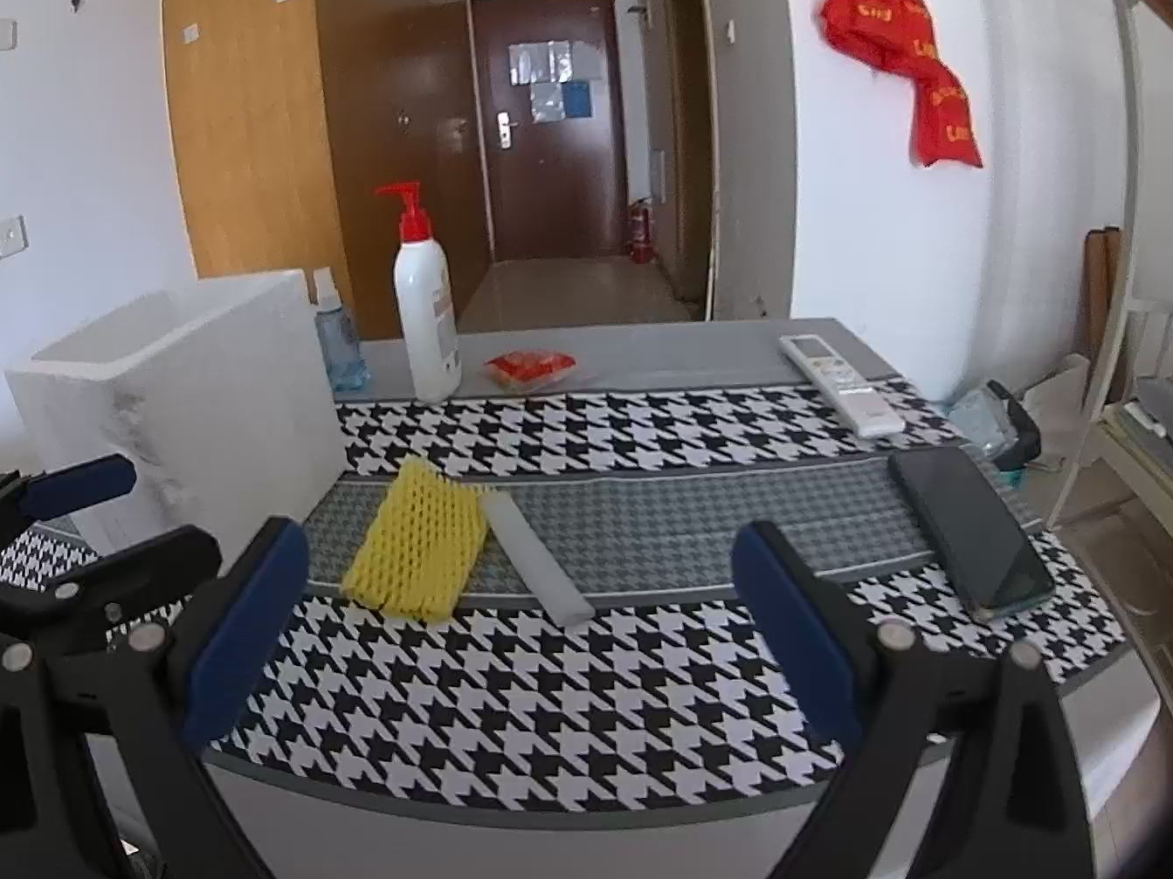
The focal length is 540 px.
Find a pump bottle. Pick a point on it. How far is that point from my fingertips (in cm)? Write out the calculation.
Where the fingertips would meet: at (523, 519), depth ≈ 12.9 cm
Pump bottle: at (424, 320), depth ≈ 46.0 cm
Ahead = object depth - fingertip depth = 46.0 - 12.9 = 33.1 cm
Right of the fingertips ≈ -8.3 cm
Down from the fingertips ≈ -8.1 cm
Straight-line distance = √(ahead² + right² + down²) = √(33.1² + (-8.3)² + (-8.1)²) = 35.1 cm
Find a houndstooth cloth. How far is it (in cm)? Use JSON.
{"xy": [605, 687], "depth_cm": 21.8}
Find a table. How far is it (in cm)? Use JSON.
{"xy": [693, 338], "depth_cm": 57.5}
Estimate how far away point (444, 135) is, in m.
2.632
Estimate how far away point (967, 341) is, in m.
1.284
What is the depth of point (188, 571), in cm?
11.9
